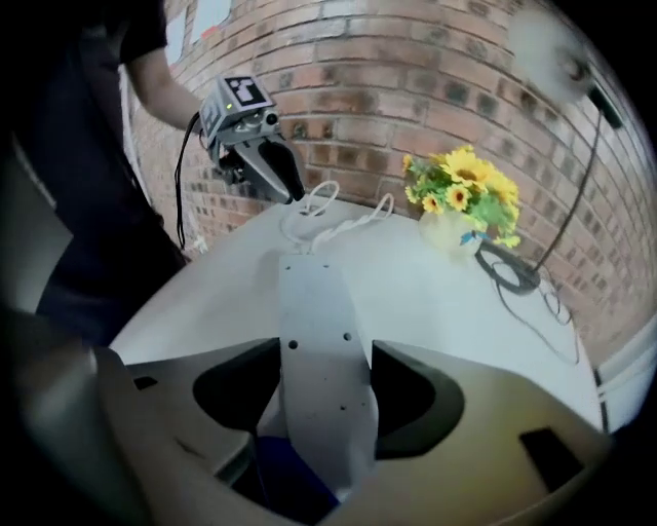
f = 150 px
Are the camera and the surface at column 190, row 195 separated by more than 40 cm?
A: No
B: Yes
Answer: B: Yes
Out of the surface at column 272, row 314 and the surface at column 193, row 186, which one is the farther away?
A: the surface at column 272, row 314
B: the surface at column 193, row 186
Answer: B: the surface at column 193, row 186
I want the one farther from the camera, the surface at column 394, row 188 or the surface at column 320, row 227.
A: the surface at column 320, row 227
B: the surface at column 394, row 188
Answer: B: the surface at column 394, row 188
what is distance of the surface at column 235, row 198 to the camera
A: 51.0 cm
B: 104.0 cm
Answer: A: 51.0 cm
Quick one: depth of the surface at column 309, row 271?
A: 12.5 cm
B: 7.4 cm
Answer: A: 12.5 cm
Between the surface at column 272, row 314 and the surface at column 309, row 271, how far is it?
A: 6.3 cm
B: 11.5 cm
Answer: A: 6.3 cm
